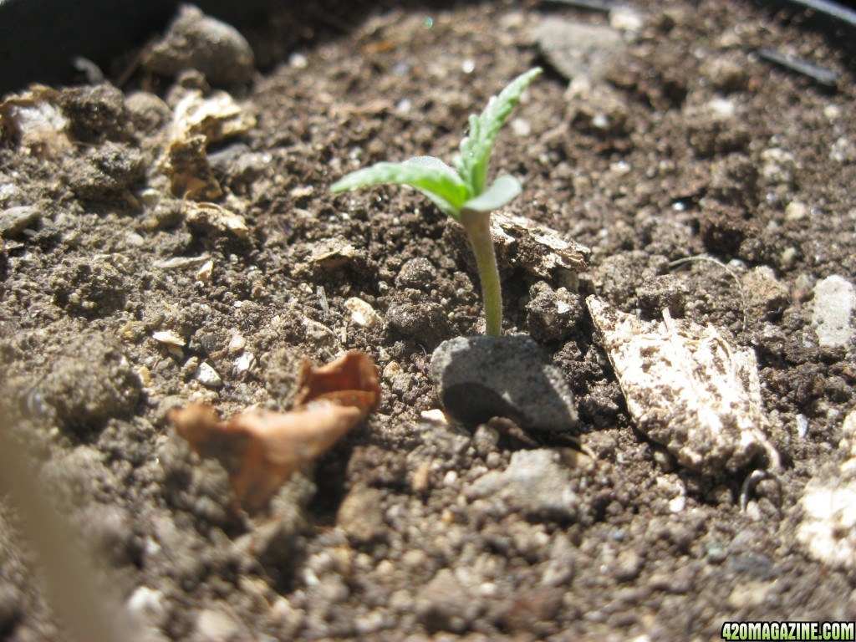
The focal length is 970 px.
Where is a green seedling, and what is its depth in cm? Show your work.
Location: (461, 187)
Endpoints: (471, 115), (490, 333)
Span in pixels = sqrt((490 - 471)^2 + (333 - 115)^2) = 219 px
Real span: about 2.5 cm
Depth = focal length * real span / span in pixels = 970 * 2.5 / 219 = 11.1 cm
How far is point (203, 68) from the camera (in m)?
0.158
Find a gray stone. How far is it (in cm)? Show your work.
Location: (501, 384)
Endpoints: (431, 359), (573, 405)
Span in pixels = sqrt((573 - 431)^2 + (405 - 359)^2) = 149 px
Real span: about 1.8 cm
Depth = focal length * real span / span in pixels = 970 * 1.8 / 149 = 11.7 cm
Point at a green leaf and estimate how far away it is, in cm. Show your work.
Location: (414, 178)
Endpoints: (333, 183), (468, 190)
Span in pixels = sqrt((468 - 333)^2 + (190 - 183)^2) = 135 px
Real span: about 1.5 cm
Depth = focal length * real span / span in pixels = 970 * 1.5 / 135 = 10.8 cm
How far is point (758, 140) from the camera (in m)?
0.153
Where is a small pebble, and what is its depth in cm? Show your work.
Location: (202, 49)
Endpoints: (155, 43), (254, 59)
Span in pixels = sqrt((254 - 155)^2 + (59 - 43)^2) = 100 px
Real span: about 1.6 cm
Depth = focal length * real span / span in pixels = 970 * 1.6 / 100 = 15.5 cm
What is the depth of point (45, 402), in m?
0.109
